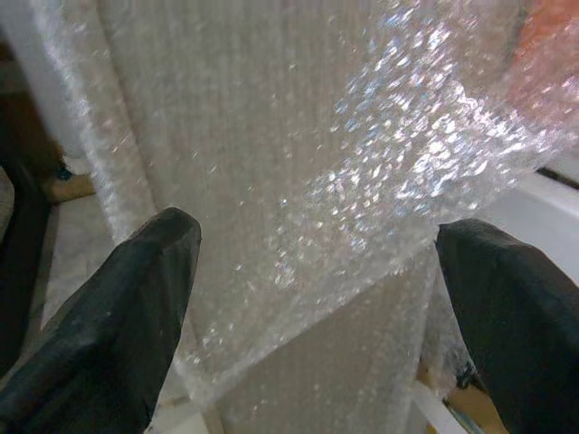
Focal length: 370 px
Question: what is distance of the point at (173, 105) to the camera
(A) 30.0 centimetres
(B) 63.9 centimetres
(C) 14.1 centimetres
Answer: (C) 14.1 centimetres

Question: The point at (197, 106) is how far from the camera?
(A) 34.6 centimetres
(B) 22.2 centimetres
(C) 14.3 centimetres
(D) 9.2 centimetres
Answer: (C) 14.3 centimetres

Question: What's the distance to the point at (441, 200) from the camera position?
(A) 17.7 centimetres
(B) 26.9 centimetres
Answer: (A) 17.7 centimetres

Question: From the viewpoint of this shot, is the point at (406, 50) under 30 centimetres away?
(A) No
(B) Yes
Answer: (B) Yes

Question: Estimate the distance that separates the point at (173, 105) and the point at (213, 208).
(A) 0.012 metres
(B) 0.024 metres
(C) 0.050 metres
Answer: (C) 0.050 metres

